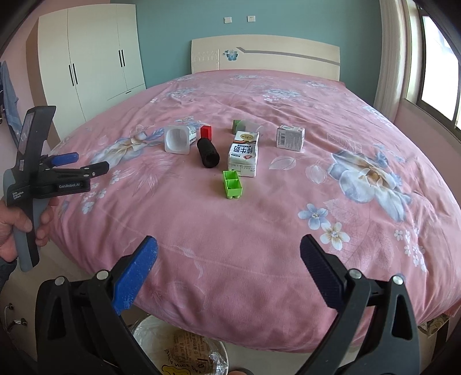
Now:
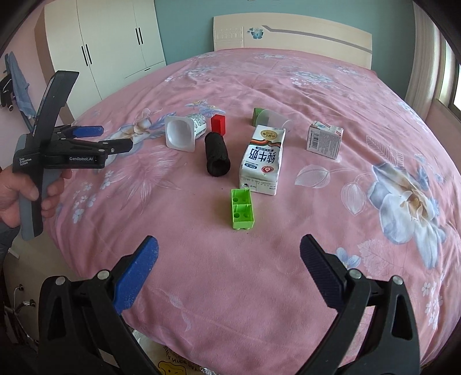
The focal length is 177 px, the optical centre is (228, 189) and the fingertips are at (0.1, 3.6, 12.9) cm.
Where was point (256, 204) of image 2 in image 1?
[242, 182]
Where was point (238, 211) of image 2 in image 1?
[230, 185]
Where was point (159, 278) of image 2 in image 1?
[173, 237]
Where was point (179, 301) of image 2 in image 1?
[191, 252]
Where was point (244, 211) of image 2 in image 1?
[234, 185]
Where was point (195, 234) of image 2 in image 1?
[198, 204]
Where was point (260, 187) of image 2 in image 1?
[244, 170]
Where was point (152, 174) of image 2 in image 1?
[156, 170]
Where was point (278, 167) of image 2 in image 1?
[255, 155]
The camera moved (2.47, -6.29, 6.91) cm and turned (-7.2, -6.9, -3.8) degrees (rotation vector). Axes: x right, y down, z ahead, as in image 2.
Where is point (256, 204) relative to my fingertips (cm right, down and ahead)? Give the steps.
Match in image 1: (242, 182)
Lens distortion: small
Without the rotation = (242, 182) rotated by (7.2, 6.9, 3.8) degrees = (265, 161)
Parallax in y = 161 - 204 = -43 px
Pixels from centre = 161 - 189 = -28 px
Depth = (focal length · move down - pixels from centre · move ahead) / parallax = (177 · (-6.29) - (-28) · 6.91) / (-43) = (-1113.33 - (-193.48)) / (-43) = -919.85 / (-43) = 21.4 cm
Right of the camera = (x - centre x) · depth / focal length = (256 - 228) · 21.4 / 177 = 3.4 cm
Down from the camera = (y - centre y) · depth / focal length = (204 - 189) · 21.4 / 177 = 1.8 cm
Offset = (right, down, depth) - fingertips = (3.4, 1.8, 21.4) - (0.1, 3.6, 12.9) = (3.3, -1.8, 8.5) cm
Between the fingers? no
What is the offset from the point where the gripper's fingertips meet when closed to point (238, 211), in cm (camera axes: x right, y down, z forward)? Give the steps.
Match in image 1: (230, 185)
Lens distortion: small
Without the rotation = (230, 185) rotated by (7.2, 6.9, 3.8) degrees = (253, 163)
Parallax in y = 163 - 211 = -48 px
Pixels from centre = 163 - 189 = -26 px
Depth = (focal length · move down - pixels from centre · move ahead) / parallax = (177 · (-6.29) - (-26) · 6.91) / (-48) = (-1113.33 - (-179.66)) / (-48) = -933.67 / (-48) = 19.5 cm
Right of the camera = (x - centre x) · depth / focal length = (238 - 228) · 19.5 / 177 = 1.1 cm
Down from the camera = (y - centre y) · depth / focal length = (211 - 189) · 19.5 / 177 = 2.4 cm
Offset = (right, down, depth) - fingertips = (1.1, 2.4, 19.5) - (0.1, 3.6, 12.9) = (1.0, -1.2, 6.6) cm
Between the fingers? no
